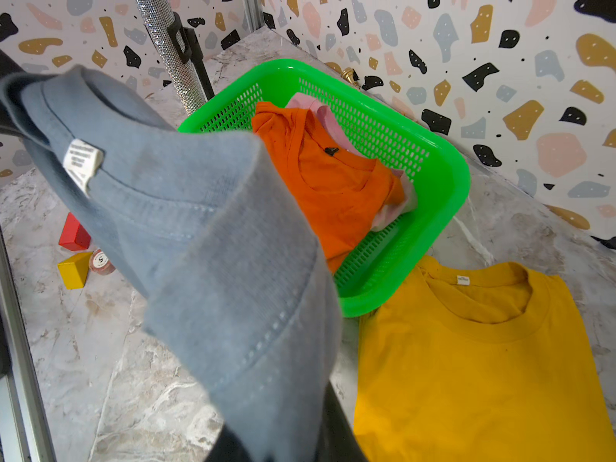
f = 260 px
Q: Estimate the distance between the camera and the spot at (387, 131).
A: ~38.9 centimeters
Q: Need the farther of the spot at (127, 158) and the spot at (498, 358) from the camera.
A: the spot at (498, 358)
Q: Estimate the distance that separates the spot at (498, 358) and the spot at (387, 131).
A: ~30.4 centimeters
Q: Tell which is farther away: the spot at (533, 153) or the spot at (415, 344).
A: the spot at (533, 153)
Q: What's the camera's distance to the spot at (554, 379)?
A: ~31.5 centimeters
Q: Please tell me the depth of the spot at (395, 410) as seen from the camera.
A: ~30.6 centimeters
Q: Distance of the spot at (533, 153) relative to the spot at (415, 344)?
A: ~32.0 centimeters
